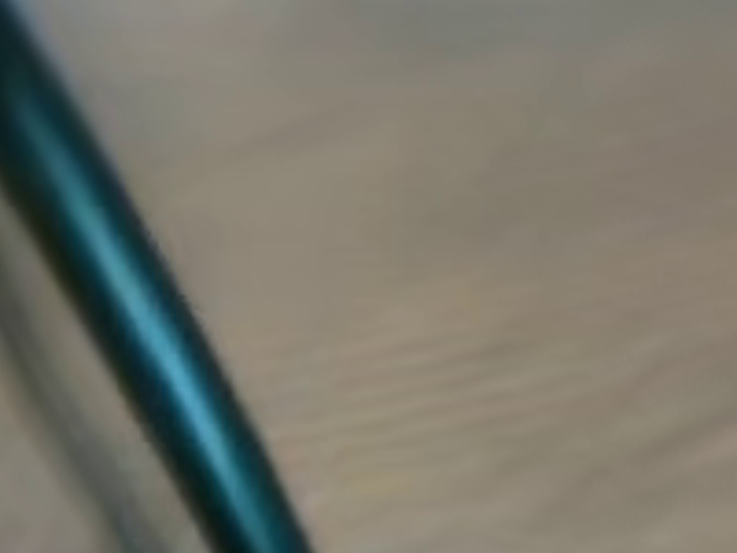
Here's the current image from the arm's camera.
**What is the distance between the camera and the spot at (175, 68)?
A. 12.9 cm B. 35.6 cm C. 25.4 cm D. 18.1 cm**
B.

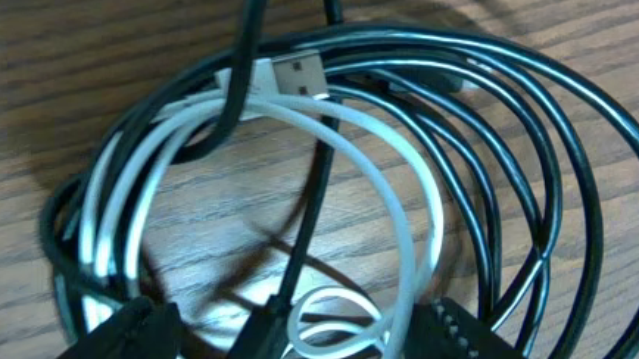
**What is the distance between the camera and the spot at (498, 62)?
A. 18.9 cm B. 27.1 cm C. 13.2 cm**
C.

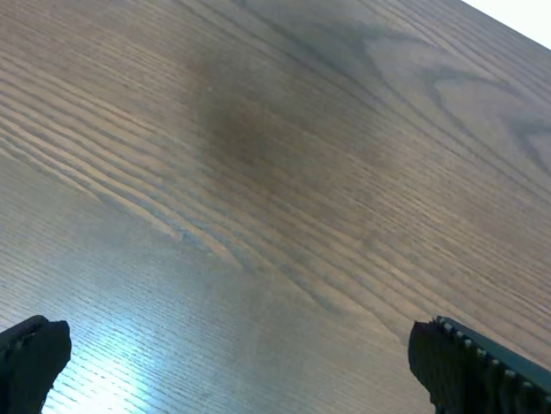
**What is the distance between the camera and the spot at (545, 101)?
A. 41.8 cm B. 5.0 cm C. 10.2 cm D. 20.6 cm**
A.

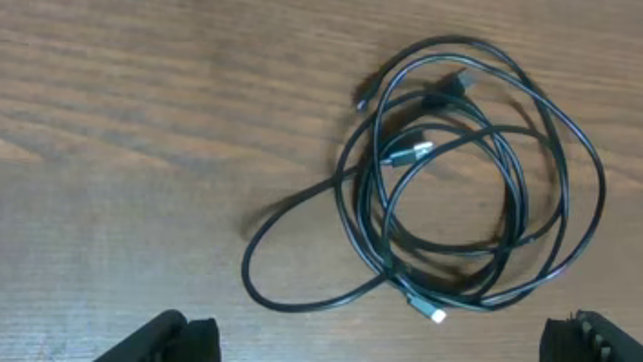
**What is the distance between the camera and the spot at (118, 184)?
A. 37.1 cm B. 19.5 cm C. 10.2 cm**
A.

